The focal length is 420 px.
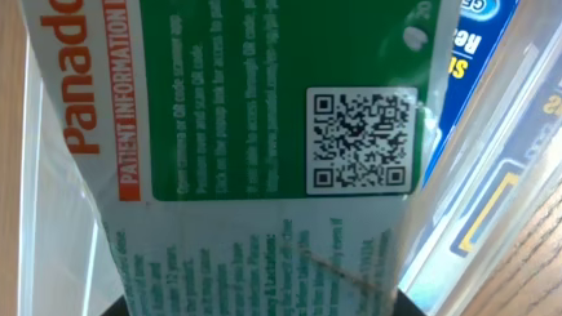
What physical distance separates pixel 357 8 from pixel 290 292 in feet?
0.141

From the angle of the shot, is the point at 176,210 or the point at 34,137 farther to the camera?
the point at 34,137

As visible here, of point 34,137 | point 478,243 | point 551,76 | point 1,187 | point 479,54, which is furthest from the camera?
point 1,187

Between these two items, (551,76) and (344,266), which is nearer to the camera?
(344,266)

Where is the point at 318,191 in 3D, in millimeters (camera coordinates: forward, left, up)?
(61, -5, -5)

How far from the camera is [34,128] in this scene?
0.956 feet

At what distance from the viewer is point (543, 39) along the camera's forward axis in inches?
5.90

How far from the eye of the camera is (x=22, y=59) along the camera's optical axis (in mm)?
272

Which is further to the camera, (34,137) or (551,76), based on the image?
(34,137)

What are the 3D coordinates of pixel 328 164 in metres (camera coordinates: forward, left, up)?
(0.060, -0.007, -0.001)

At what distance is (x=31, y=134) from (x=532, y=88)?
12.09 inches

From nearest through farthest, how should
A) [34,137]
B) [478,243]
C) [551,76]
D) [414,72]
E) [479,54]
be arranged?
[414,72] < [479,54] < [551,76] < [478,243] < [34,137]

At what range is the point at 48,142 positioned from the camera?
0.288 m

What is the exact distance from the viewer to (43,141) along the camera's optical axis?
29.1 centimetres

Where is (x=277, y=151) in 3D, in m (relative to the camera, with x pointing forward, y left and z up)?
(0.059, 0.001, 0.001)

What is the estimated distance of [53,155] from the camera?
291mm

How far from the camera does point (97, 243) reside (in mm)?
302

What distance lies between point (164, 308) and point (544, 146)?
0.508ft

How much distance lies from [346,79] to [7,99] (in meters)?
0.319

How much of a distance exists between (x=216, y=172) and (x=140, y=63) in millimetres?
18

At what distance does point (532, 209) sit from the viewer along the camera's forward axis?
0.563 ft

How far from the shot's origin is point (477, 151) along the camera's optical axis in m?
0.173

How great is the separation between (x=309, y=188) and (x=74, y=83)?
0.036 m
